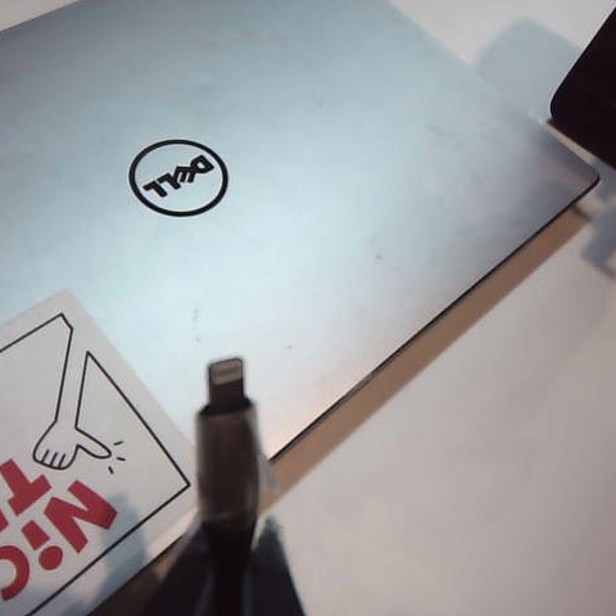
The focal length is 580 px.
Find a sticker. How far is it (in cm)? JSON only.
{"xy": [180, 179], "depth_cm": 24.3}
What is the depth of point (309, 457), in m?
0.215
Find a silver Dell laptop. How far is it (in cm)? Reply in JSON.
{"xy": [268, 182], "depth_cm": 24.8}
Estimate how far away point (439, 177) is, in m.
0.262
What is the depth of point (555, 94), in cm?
30.9
